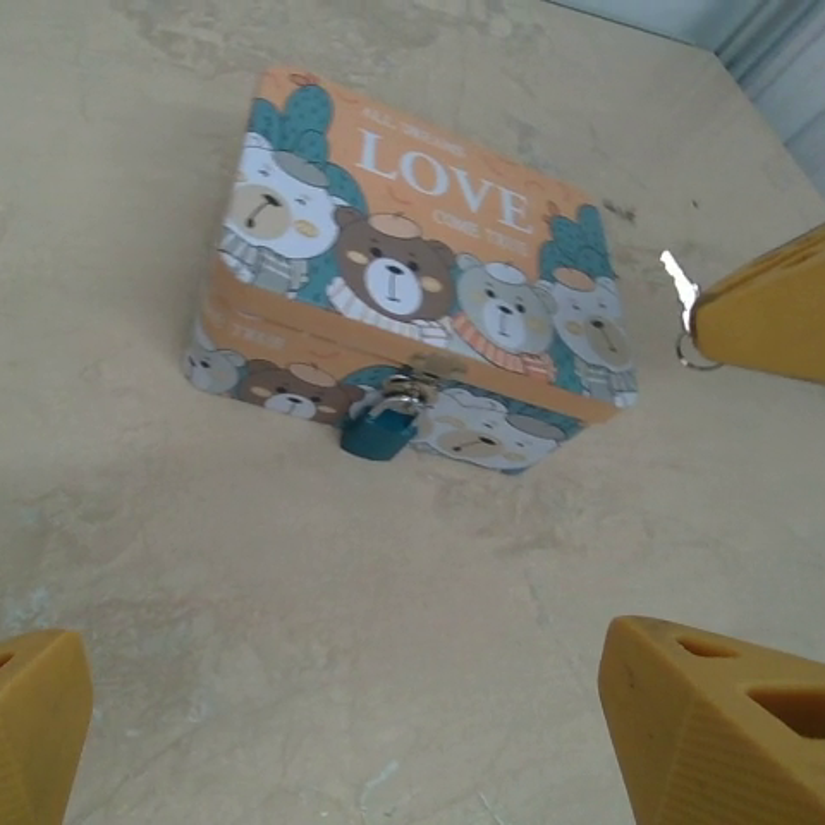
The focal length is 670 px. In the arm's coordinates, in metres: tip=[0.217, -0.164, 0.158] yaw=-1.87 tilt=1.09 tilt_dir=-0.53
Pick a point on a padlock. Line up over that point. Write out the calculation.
Padlock: at (382, 433)
Spot straight below the gripper: (153, 758)
Offset right in the image ≈ 0.071 m
Offset up in the image ≈ 0.120 m
Image right, in the arm's axes = (cos(yaw), sin(yaw)) = (cos(-1.87), sin(-1.87)) = (-0.295, -0.956)
Image up, in the arm's axes = (-sin(yaw), cos(yaw)) = (0.956, -0.295)
Move = offset right × image right + offset up × image up = 0.071 × (-0.295, -0.956) + 0.120 × (0.956, -0.295) = (0.094, -0.103) m
Target = tip + move = (0.217, -0.164) + (0.094, -0.103) = (0.311, -0.267) m
Length of the move = √(0.094² + (-0.103)²) = 0.139 m
Lined up before the move (within 0.02 m)? 0.139 ≥ 0.02, so no
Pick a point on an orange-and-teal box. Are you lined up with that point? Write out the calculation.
Orange-and-teal box: at (418, 239)
Spot straight below the gripper: (153, 758)
Offset right in the image ≈ 0.062 m
Offset up in the image ≈ 0.178 m
Image right, in the arm's axes = (cos(yaw), sin(yaw)) = (cos(-1.87), sin(-1.87)) = (-0.295, -0.956)
Image up, in the arm's axes = (-sin(yaw), cos(yaw)) = (0.956, -0.295)
Move = offset right × image right + offset up × image up = 0.062 × (-0.295, -0.956) + 0.178 × (0.956, -0.295) = (0.152, -0.112) m
Target = tip + move = (0.217, -0.164) + (0.152, -0.112) = (0.369, -0.276) m
Length of the move = √(0.152² + (-0.112)²) = 0.189 m
Lined up (within 0.02 m)? 0.189 ≥ 0.02, so no
